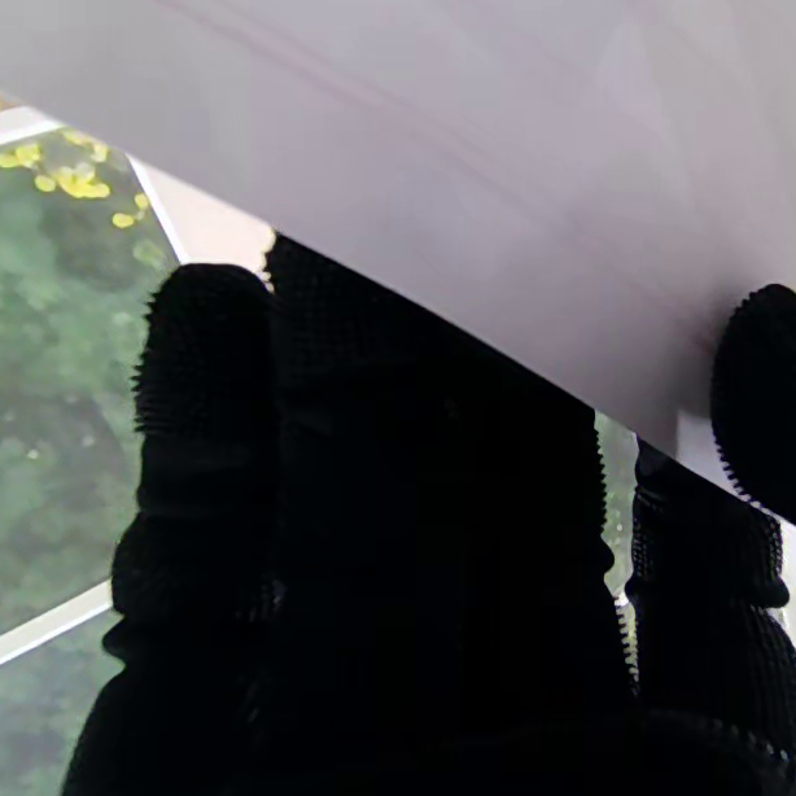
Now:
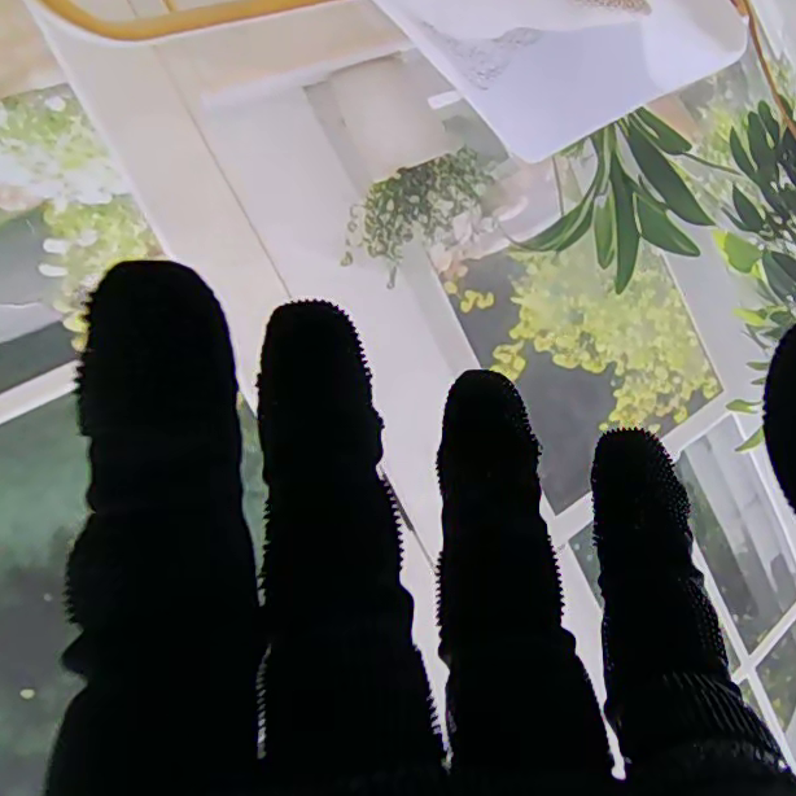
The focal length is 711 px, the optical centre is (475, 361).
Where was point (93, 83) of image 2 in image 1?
out of view
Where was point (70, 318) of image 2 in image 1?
out of view
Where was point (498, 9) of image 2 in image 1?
out of view
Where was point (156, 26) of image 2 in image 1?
out of view
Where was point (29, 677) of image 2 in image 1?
out of view
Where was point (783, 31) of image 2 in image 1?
out of view
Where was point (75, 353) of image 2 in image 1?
out of view
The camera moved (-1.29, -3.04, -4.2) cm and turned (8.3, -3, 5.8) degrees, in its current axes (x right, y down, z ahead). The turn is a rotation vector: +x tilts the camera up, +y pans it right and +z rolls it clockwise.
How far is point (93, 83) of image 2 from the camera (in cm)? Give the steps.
Same point in image 1: out of view, so can't triangulate
Depth ≈ 37.1 cm
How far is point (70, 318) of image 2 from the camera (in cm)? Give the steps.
Same point in image 1: out of view, so can't triangulate
Depth ≈ 35.9 cm
